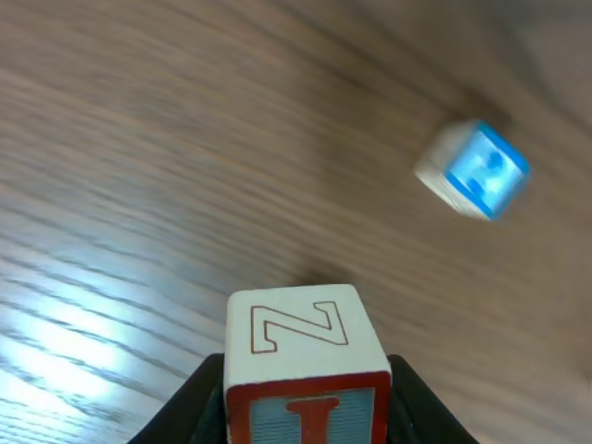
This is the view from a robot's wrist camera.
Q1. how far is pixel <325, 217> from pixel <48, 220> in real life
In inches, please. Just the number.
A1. 5.0

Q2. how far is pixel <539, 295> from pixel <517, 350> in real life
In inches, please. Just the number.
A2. 1.3

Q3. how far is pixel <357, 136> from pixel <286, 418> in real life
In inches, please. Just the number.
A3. 6.1

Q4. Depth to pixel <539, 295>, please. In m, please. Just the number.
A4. 0.232

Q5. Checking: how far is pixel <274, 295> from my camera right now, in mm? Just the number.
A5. 98

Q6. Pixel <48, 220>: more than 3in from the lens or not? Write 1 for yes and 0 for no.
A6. 1

